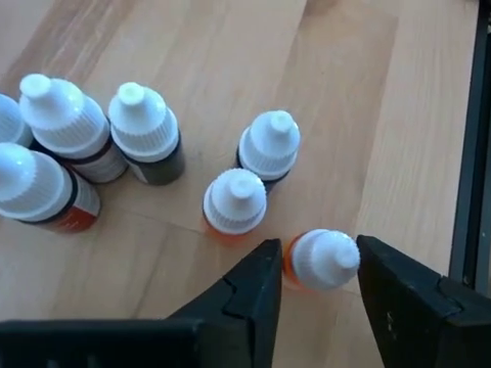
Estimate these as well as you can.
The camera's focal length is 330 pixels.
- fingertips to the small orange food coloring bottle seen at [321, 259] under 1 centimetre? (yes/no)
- No.
